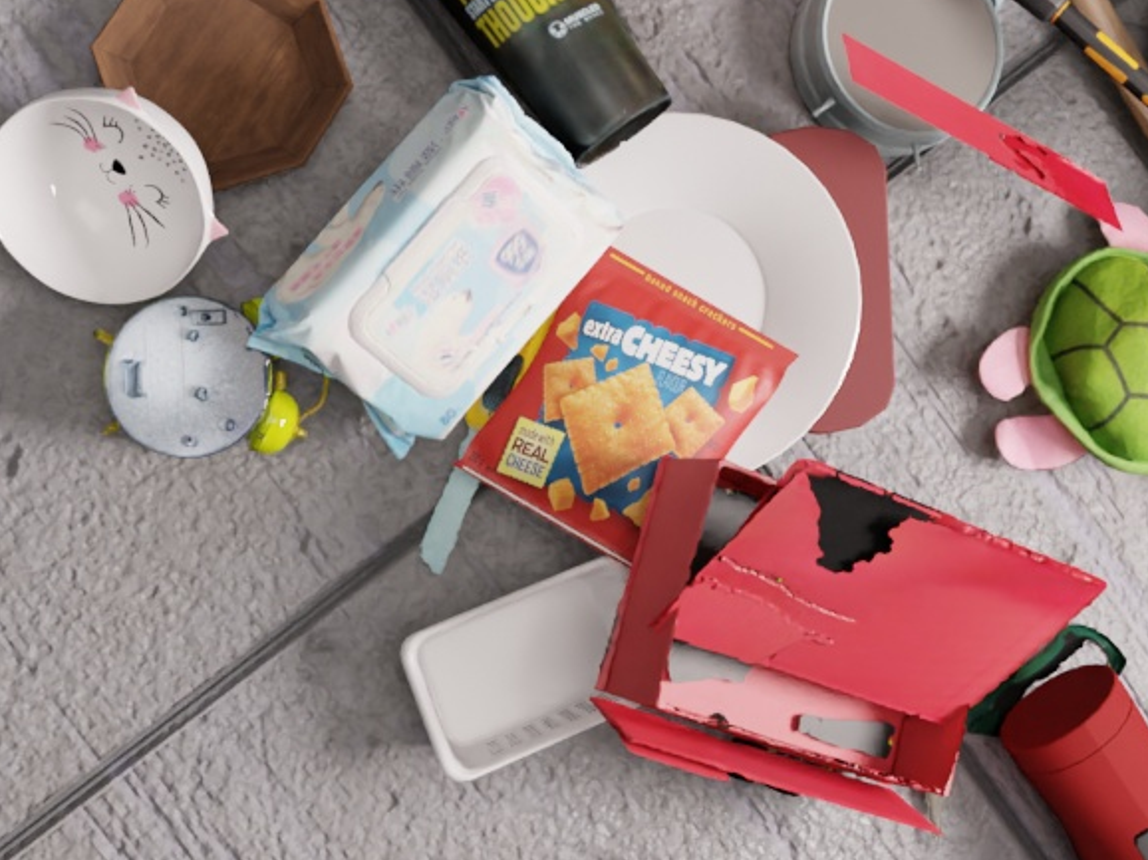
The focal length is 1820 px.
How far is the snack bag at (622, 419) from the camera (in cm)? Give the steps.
Edges: (633, 259), (435, 572)
Actual size across the line of sight: about 19.8 cm
Size in the image = sqrt((633 - 435)^2 + (572 - 259)^2) = 370 px
Depth = focal length * actual size / size in the image = 1820 * 19.8 / 370 = 97.4 cm
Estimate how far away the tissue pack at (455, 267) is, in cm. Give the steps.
Edges: (499, 82), (260, 352)
Actual size across the line of sight: about 18.6 cm
Size in the image = sqrt((499 - 260)^2 + (352 - 82)^2) = 361 px
Depth = focal length * actual size / size in the image = 1820 * 18.6 / 361 = 93.8 cm
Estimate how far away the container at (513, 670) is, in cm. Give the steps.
Edges: (401, 667), (627, 573)
Actual size across the line of sight: about 13.0 cm
Size in the image = sqrt((627 - 401)^2 + (667 - 573)^2) = 245 px
Depth = focal length * actual size / size in the image = 1820 * 13.0 / 245 = 96.6 cm
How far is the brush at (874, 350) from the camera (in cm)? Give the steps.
Edges: (822, 126), (861, 426)
Actual size across the line of sight: about 17.3 cm
Size in the image = sqrt((861 - 822)^2 + (426 - 126)^2) = 303 px
Depth = focal length * actual size / size in the image = 1820 * 17.3 / 303 = 103.9 cm
